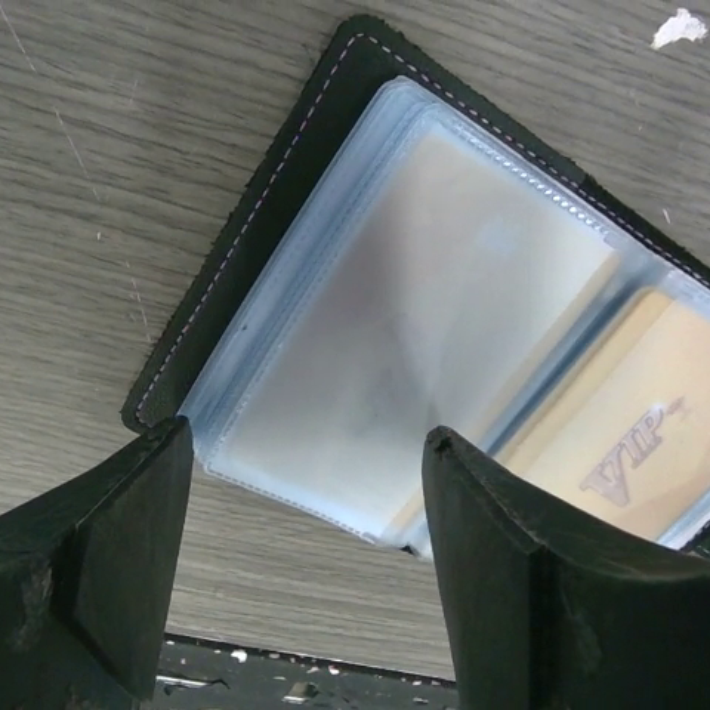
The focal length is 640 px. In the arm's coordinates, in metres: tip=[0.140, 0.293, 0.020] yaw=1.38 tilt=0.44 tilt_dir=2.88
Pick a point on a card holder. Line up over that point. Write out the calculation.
Card holder: pixel (437, 287)
Spot straight below the gripper: (304, 426)
Error right in the picture ≈ 0.029 m
Error up in the picture ≈ 0.036 m
Picture right, in the arm's axes = (cos(yaw), sin(yaw)) = (cos(1.38), sin(1.38)) = (0.190, 0.982)
Picture up, in the arm's axes = (-sin(yaw), cos(yaw)) = (-0.982, 0.190)
Move = error right × picture right + error up × picture up = 0.029 × (0.190, 0.982) + 0.036 × (-0.982, 0.190) = (-0.030, 0.035) m
New position = tip + move = (0.140, 0.293) + (-0.030, 0.035) = (0.110, 0.328) m
Distance to move = √((-0.030)² + 0.035²) = 0.046 m
Lined up to begin with (within 0.02 m)? 0.046 ≥ 0.02, so no
